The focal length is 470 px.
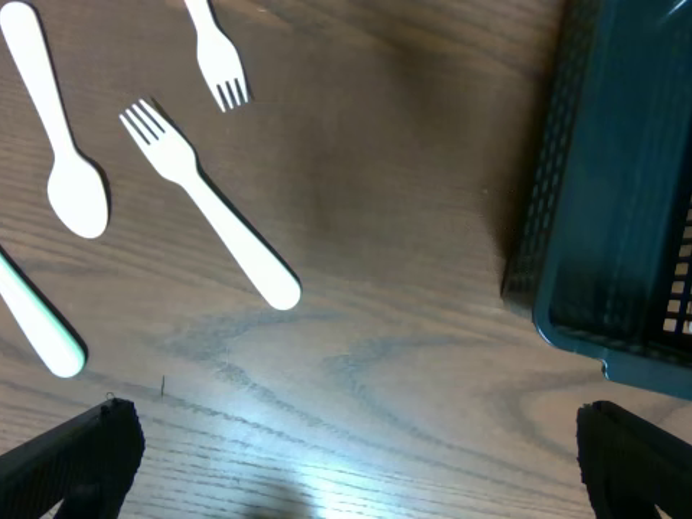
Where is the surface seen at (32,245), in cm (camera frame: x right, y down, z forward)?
(-20.0, -0.9, 29.9)

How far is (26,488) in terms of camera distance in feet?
0.230

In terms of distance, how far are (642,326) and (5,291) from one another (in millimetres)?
413

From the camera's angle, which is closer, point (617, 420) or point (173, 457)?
point (617, 420)

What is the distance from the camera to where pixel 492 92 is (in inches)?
12.53

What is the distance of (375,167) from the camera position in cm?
31.2

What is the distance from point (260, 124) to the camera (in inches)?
12.19

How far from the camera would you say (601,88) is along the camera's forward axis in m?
0.316

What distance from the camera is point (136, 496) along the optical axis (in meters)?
0.294

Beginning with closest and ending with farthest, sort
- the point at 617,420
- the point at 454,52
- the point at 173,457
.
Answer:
1. the point at 617,420
2. the point at 173,457
3. the point at 454,52

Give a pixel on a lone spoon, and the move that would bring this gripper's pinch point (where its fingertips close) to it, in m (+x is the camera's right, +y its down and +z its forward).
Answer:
[55, 131], offset (-0.188, -0.116, 0.207)

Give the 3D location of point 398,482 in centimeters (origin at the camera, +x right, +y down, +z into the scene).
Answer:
(3.4, 14.4, 30.2)

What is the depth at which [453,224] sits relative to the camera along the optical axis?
31.2 centimetres

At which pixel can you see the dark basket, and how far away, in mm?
(653, 339), 299 mm

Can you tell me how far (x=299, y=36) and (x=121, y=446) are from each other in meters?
0.288

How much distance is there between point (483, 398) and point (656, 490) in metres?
0.247

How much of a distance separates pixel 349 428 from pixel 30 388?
203mm

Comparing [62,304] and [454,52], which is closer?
[62,304]

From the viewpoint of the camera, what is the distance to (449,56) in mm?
318
